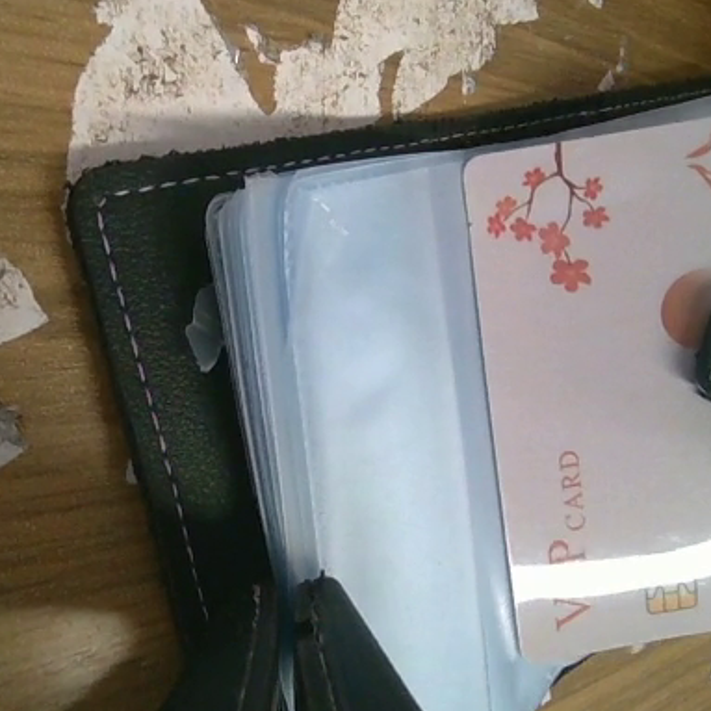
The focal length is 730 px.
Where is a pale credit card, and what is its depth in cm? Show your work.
Position in the image: (663, 518)
Endpoints: (637, 132), (698, 632)
Size in the image = sqrt((698 - 637)^2 + (632 - 132)^2) = 504 px
Actual size: about 8.4 cm
Distance from the camera = focal length * actual size / size in the image = 730 * 8.4 / 504 = 12.2 cm
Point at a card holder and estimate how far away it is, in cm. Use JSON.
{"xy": [136, 212], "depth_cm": 8.5}
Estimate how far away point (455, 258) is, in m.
0.11
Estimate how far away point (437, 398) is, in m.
0.11
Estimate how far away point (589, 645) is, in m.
0.12
